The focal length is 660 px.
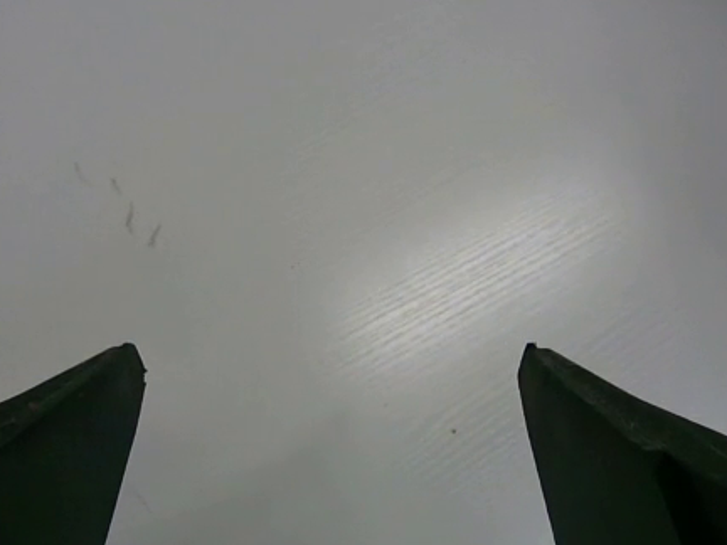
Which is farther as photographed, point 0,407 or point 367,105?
point 367,105

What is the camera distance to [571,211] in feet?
1.299

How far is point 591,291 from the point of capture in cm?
38.8

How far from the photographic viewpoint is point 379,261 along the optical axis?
37.9 cm

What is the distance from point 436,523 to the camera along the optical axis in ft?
1.166

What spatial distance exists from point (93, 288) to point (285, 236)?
10.9 centimetres

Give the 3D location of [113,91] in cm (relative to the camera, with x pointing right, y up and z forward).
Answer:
(-14.5, 10.5, 38.1)

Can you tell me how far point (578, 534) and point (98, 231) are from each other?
32.1cm

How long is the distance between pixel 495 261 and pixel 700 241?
0.130m

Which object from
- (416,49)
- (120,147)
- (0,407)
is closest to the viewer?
(0,407)

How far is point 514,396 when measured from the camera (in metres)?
0.372

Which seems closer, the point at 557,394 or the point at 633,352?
the point at 557,394

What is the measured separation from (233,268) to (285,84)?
0.115 meters

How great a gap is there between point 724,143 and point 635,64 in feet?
0.245

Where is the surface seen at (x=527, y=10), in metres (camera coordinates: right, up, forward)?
(0.103, 0.165, 0.417)

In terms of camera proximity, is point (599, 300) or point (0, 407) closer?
point (0, 407)

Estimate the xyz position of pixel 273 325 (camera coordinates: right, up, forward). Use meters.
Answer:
(-0.050, -0.029, 0.366)

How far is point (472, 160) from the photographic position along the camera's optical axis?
1.297 feet

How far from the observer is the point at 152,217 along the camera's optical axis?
37.0cm

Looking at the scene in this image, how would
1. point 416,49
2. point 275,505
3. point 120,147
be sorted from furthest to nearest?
point 416,49, point 120,147, point 275,505

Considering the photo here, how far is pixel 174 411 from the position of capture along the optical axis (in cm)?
35.3

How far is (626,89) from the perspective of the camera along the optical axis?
1.359 ft

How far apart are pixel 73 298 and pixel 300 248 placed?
0.418ft
